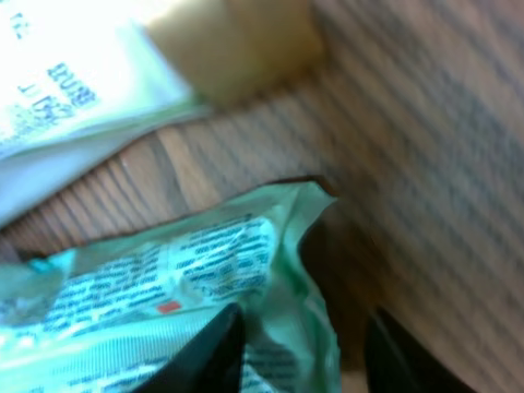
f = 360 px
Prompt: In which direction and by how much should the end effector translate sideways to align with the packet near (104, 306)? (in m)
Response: Left 0.054 meters.

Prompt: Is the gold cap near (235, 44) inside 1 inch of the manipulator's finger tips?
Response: Nope.

